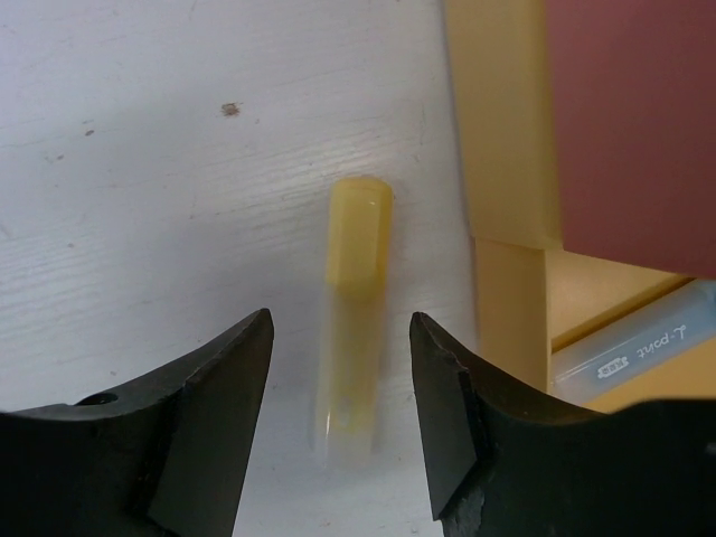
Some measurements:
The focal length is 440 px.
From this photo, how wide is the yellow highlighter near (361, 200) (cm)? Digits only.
2.4
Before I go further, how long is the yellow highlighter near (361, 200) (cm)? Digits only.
12.3
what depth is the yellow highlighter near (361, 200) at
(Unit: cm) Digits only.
16.2
